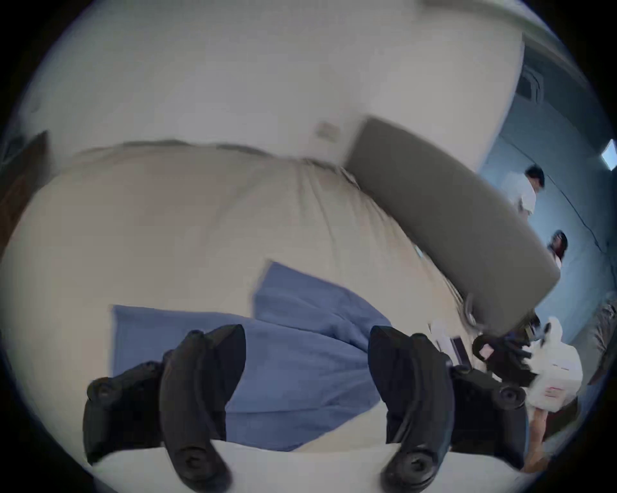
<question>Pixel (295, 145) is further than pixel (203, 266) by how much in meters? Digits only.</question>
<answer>0.740</answer>
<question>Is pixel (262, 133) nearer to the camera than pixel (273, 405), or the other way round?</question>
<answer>pixel (273, 405)</answer>
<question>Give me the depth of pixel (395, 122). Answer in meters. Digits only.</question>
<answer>1.053</answer>
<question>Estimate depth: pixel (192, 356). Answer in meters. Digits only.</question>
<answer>0.056</answer>
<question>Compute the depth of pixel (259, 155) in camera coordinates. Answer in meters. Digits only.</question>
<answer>0.980</answer>
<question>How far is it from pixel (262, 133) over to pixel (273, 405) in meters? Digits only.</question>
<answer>1.208</answer>
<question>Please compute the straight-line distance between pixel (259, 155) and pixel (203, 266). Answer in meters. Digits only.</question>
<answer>0.868</answer>
